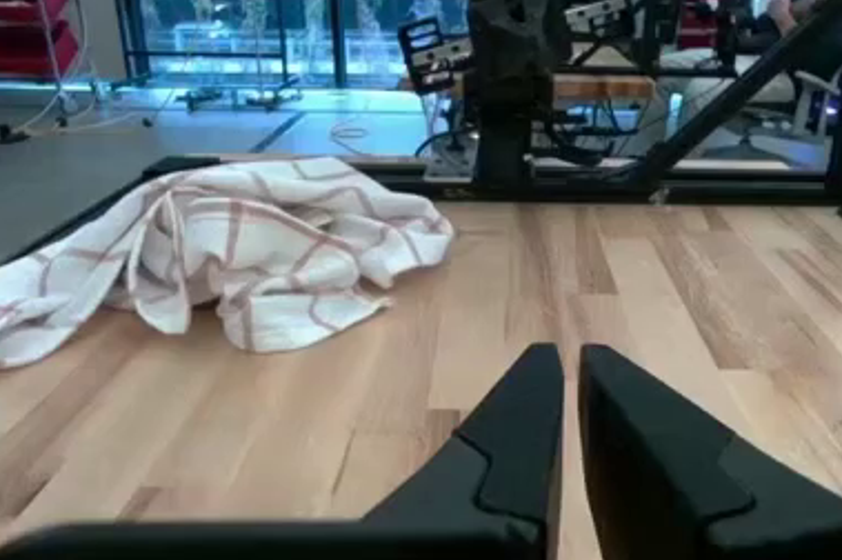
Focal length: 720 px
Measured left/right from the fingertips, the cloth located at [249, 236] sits 19.3 cm left.
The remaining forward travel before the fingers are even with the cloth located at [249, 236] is 37.9 cm.
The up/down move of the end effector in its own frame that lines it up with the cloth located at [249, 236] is 10.2 cm down.
